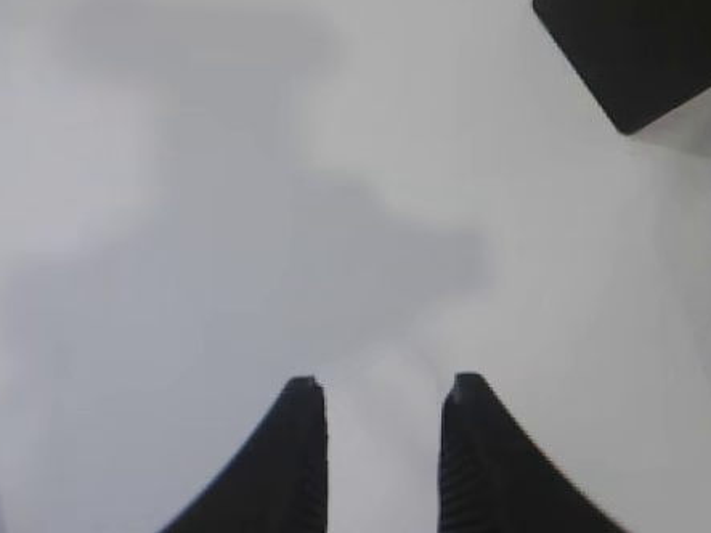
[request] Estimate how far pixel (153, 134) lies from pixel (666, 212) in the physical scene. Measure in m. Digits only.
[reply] 0.215
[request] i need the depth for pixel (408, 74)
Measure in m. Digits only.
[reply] 0.315
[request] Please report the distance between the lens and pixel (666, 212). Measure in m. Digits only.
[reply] 0.337
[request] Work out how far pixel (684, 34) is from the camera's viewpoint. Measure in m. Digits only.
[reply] 0.287
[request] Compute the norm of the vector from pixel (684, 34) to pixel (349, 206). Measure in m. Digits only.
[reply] 0.140
